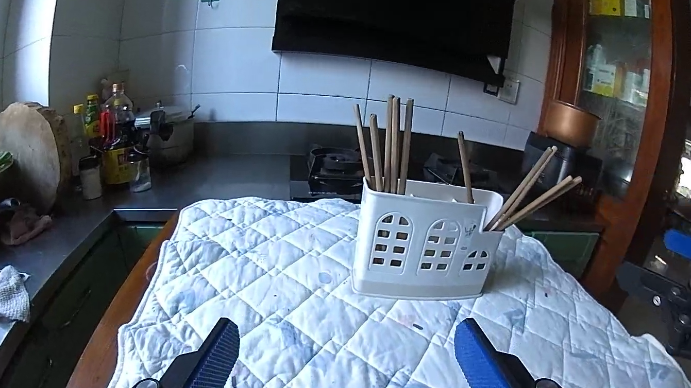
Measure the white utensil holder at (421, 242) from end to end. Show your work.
True span ≈ 15.5 cm
Opposite edges: (421, 298), (436, 183)
Apparent span = √((436 − 421)² + (298 − 183)²) = 116 px
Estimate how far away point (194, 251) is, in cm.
44.0
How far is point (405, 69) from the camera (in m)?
1.060
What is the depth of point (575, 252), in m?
0.920
